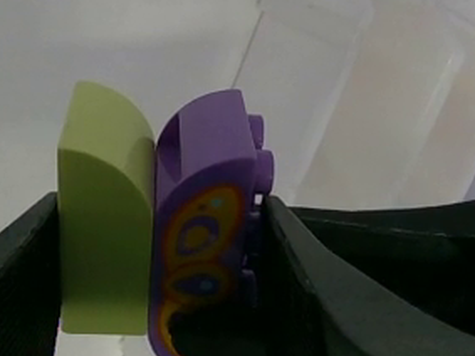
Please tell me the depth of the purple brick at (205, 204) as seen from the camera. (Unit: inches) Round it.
5 in
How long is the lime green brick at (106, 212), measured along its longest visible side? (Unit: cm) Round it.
5 cm
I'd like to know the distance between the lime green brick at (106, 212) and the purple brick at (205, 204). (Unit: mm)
20 mm
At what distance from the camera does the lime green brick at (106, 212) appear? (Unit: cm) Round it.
13 cm
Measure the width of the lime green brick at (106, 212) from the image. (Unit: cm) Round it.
2 cm
